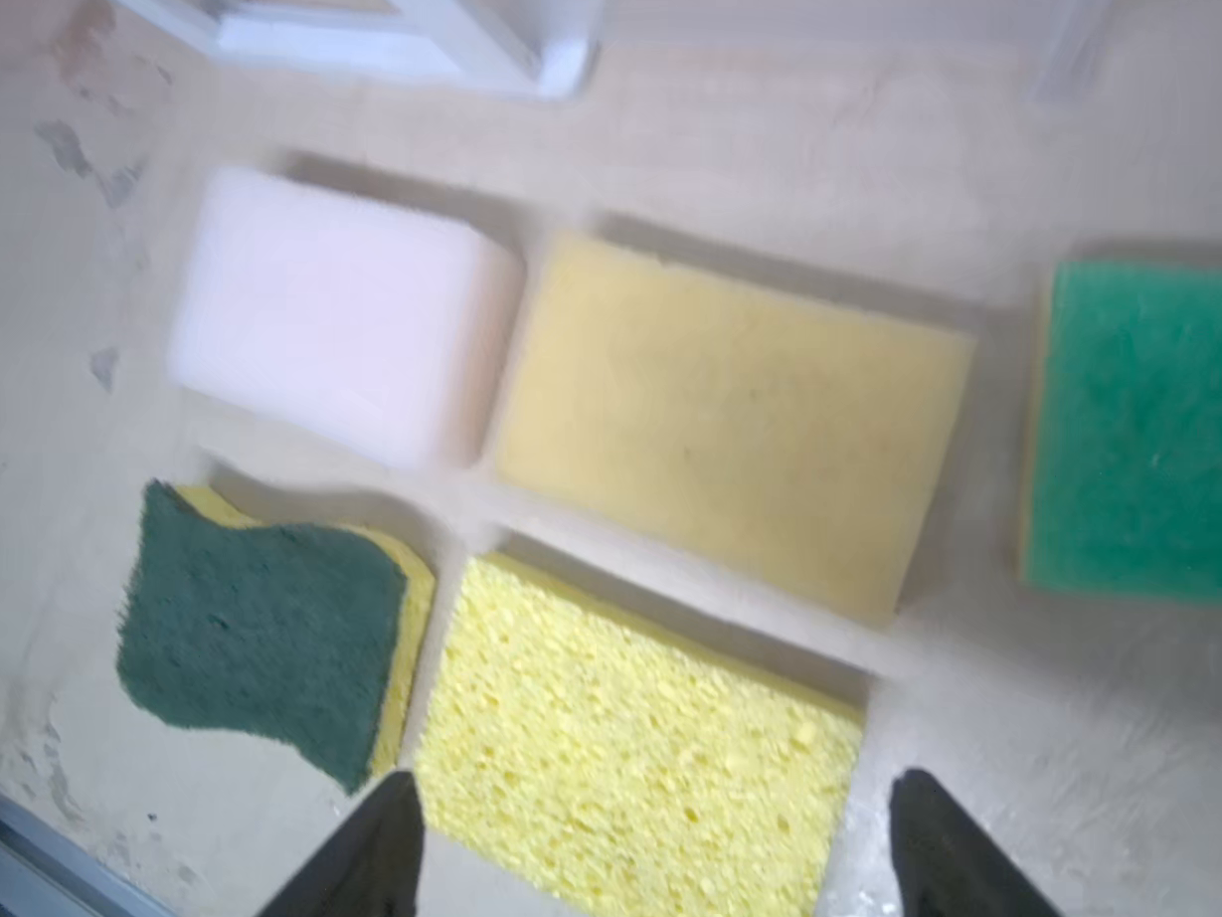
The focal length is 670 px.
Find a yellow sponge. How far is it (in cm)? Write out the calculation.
Position in the image: (624, 765)
Opposite edges: (432, 701), (823, 871)
Size in the image = sqrt((823 - 432)^2 + (871 - 701)^2) = 426 px
Actual size ≈ 12.2 cm
Depth = focal length * actual size / size in the image = 670 * 12.2 / 426 = 19.2 cm
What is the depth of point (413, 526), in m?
0.235
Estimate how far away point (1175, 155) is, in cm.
16.6
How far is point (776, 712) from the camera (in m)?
0.180
